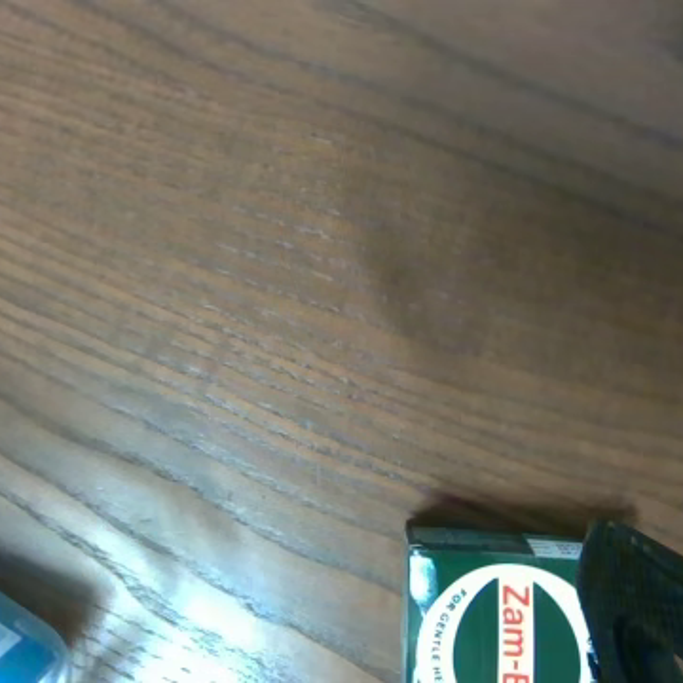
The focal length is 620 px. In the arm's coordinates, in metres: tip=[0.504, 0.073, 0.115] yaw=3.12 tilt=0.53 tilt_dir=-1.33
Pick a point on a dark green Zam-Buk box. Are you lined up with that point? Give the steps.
Dark green Zam-Buk box: pixel (496, 627)
Spot straight below the gripper: (325, 465)
Gap right in the image ≈ 0.052 m
Gap up in the image ≈ -0.043 m
Image right, in the arm's axes = (cos(yaw), sin(yaw)) = (cos(3.12), sin(3.12)) = (-1.000, 0.022)
Image up, in the arm's axes = (-sin(yaw), cos(yaw)) = (-0.022, -1.000)
Move = gap right × image right + gap up × image up = 0.052 × (-1.000, 0.022) + (-0.043) × (-0.022, -1.000) = (-0.051, 0.044) m
New position = tip + move = (0.504, 0.073) + (-0.051, 0.044) = (0.453, 0.117) m
Distance to move = √((-0.051)² + 0.044²) = 0.067 m
Lined up (within 0.02 m)? 0.067 ≥ 0.02, so no
